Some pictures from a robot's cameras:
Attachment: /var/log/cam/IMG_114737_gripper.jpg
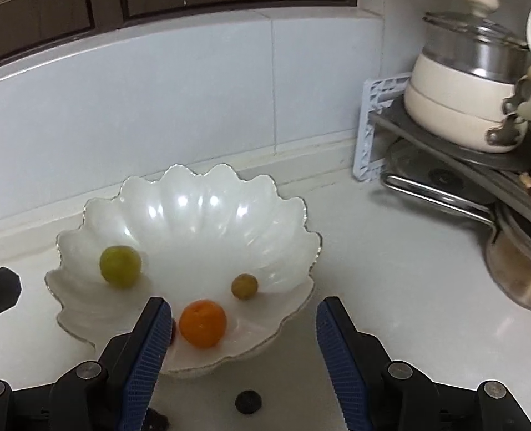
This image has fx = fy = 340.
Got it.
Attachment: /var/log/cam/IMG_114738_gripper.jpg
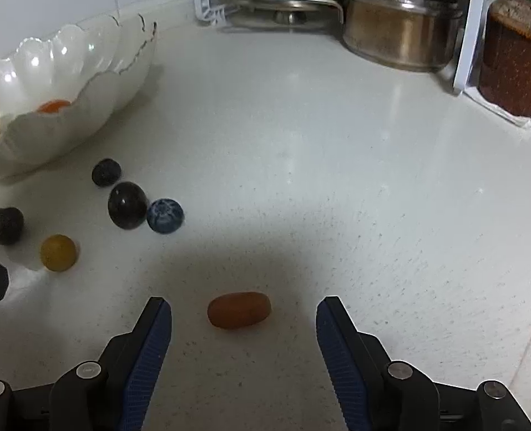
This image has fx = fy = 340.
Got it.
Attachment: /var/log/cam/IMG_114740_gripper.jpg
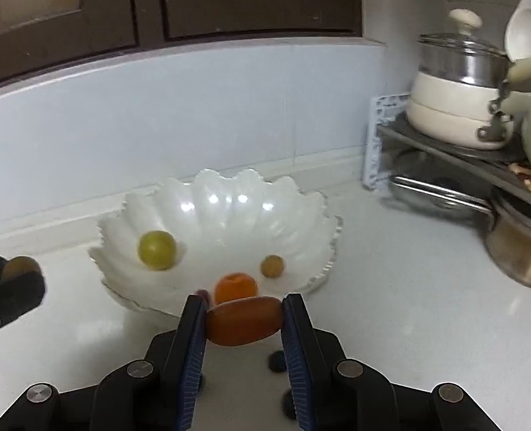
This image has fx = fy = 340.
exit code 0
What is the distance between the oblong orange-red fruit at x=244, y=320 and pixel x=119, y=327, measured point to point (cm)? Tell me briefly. My estimate is 28.5 cm.
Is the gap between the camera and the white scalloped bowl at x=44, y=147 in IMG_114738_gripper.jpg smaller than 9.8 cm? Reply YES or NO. NO
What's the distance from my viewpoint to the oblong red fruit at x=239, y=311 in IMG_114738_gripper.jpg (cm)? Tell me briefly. 15.5 cm or so.
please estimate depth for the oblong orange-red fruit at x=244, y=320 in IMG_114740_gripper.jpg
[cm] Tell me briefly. It's roughly 11.6 cm from the lens.
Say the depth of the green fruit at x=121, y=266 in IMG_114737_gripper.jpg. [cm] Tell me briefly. The depth is 34.3 cm.
